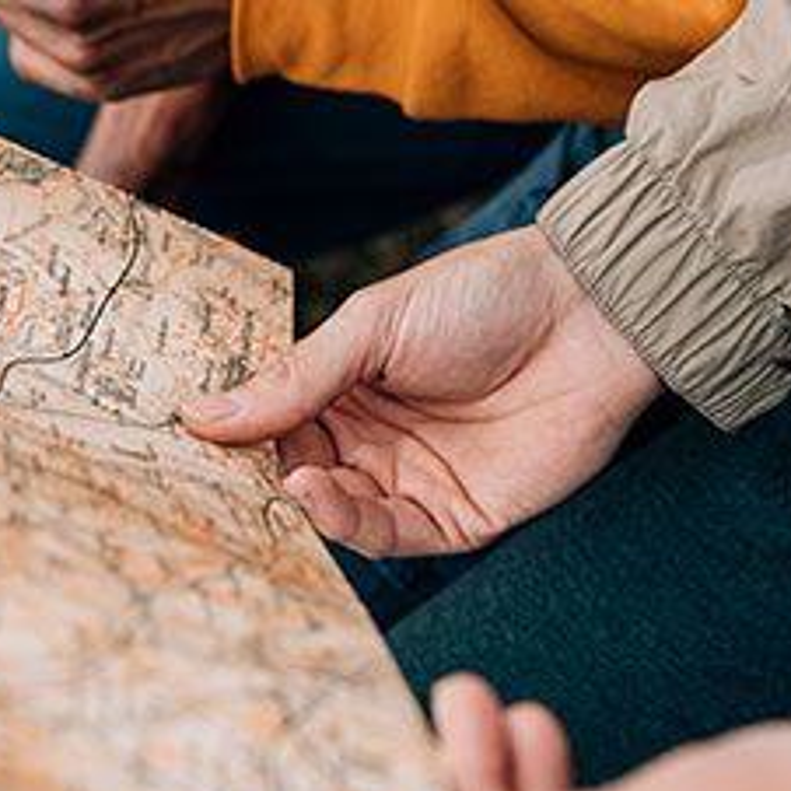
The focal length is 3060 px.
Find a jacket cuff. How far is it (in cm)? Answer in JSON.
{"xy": [673, 288], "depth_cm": 96.7}
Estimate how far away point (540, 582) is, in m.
1.02
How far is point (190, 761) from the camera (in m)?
0.74
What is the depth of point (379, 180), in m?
1.29
